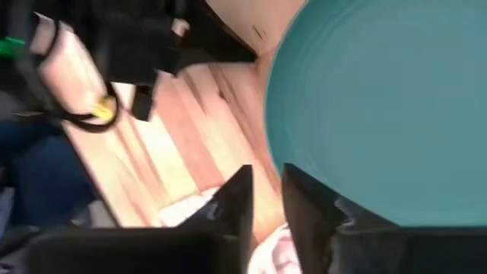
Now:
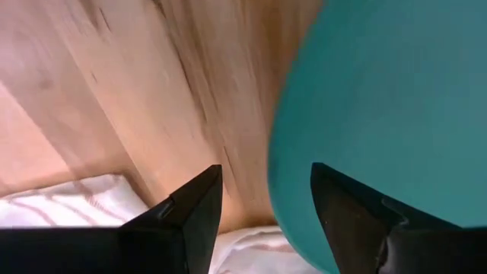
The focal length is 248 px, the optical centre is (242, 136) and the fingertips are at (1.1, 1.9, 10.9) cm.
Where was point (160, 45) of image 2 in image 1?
[229, 117]
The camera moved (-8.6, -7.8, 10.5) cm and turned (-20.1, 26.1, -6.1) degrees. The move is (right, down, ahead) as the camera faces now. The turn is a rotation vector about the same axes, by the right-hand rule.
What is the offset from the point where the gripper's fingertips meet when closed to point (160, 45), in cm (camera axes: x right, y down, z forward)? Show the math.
Match in image 1: (229, 117)
Lens distortion: small
Corrected for the turn = (229, 117) rotated by (20.1, -26.1, 6.1) degrees = (103, 2)
Parallax in x = 103 - 160 = -57 px
Pixels from centre = 103 - 242 = -139 px
Depth = (focal length * move right - pixels from centre * move ahead) / parallax = (248 * (-8.6) - (-139) * 10.5) / (-57) = (-2132.8 - (-1459.5)) / (-57) = -673.3 / (-57) = 11.8 cm
Right of the camera = (x - centre x) * depth / focal length = (160 - 242) * 11.8 / 248 = -3.9 cm
Down from the camera = (y - centre y) * depth / focal length = (45 - 136) * 11.8 / 248 = -4.3 cm
From the fingertips = (right, down, depth) - fingertips = (-3.9, -4.3, 11.8) - (1.1, 1.9, 10.9) = (-5.0, -6.2, 0.9) cm
Would the fingertips close on that exact spot? no
